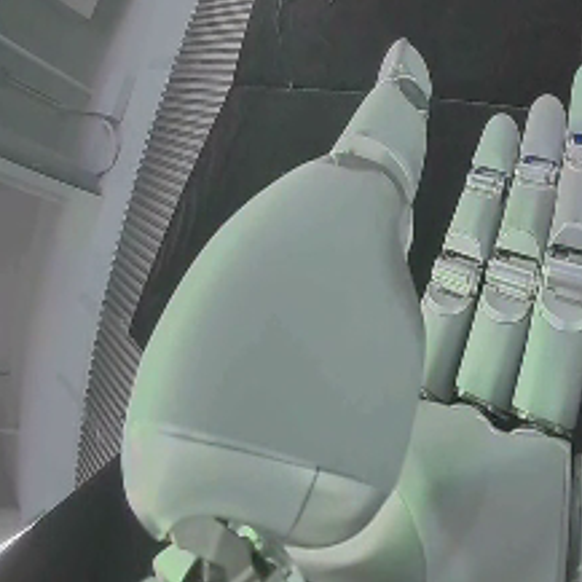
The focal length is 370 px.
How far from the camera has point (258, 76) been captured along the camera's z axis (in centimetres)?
102.2

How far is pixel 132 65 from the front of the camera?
162.1cm

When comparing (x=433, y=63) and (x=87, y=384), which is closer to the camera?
(x=433, y=63)

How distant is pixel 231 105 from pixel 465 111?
0.72 m

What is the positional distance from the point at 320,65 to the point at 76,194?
141.5 cm

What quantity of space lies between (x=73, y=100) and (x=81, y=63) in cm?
18.3

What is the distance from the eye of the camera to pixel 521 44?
544mm

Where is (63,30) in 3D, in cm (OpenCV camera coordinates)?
(-136.6, -106.2, 167.6)

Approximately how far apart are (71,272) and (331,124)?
1490 millimetres

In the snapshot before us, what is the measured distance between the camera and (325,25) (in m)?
0.87

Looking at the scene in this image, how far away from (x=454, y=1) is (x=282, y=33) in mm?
531

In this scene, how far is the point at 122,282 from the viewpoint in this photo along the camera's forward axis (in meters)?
1.43

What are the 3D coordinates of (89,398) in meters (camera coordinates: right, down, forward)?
(-0.893, 0.404, 1.534)

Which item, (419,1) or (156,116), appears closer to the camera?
(419,1)

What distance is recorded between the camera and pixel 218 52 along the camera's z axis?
121.7cm

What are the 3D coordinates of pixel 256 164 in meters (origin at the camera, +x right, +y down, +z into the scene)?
(-0.100, -0.268, 0.967)

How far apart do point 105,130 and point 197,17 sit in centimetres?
65.9

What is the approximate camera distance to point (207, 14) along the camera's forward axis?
1.32 metres

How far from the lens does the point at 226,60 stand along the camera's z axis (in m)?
1.17

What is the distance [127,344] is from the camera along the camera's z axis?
1.35 meters
